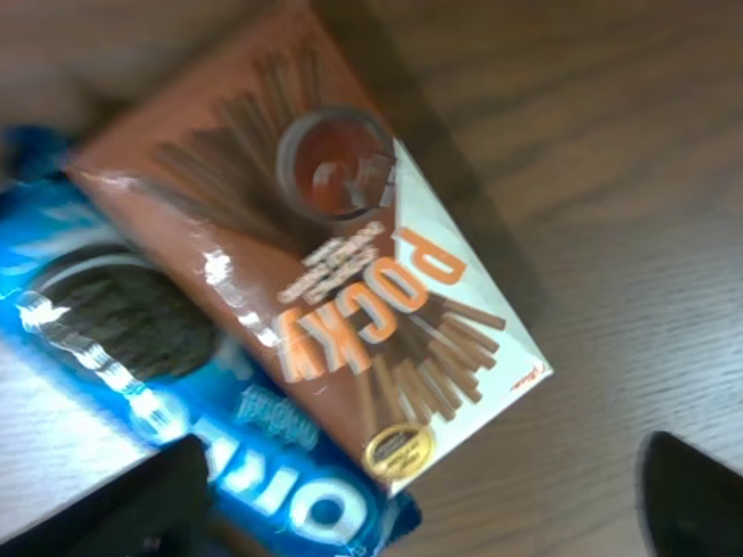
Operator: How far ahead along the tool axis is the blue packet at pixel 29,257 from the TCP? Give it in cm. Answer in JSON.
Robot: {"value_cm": 4.4}
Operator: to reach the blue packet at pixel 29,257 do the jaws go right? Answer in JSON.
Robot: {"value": false}
